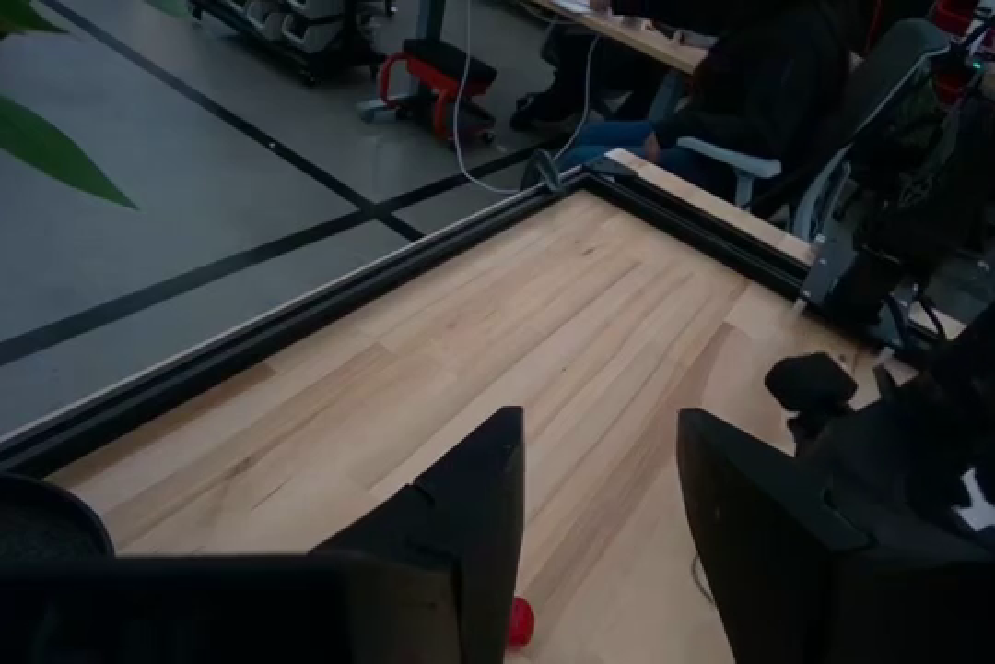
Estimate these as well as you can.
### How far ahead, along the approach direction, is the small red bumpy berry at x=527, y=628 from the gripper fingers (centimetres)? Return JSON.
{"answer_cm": 15.7}

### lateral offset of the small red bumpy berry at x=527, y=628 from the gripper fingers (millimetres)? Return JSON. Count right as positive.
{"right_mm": -23}

